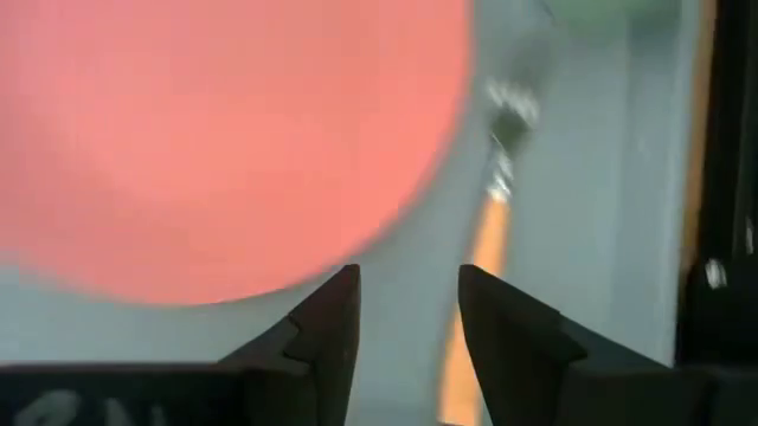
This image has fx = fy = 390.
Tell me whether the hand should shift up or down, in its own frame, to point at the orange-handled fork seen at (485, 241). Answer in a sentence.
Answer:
It's down.
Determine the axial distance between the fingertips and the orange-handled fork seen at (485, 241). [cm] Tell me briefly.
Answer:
7.3 centimetres more.
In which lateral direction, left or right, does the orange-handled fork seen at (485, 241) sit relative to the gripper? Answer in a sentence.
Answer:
The answer is right.
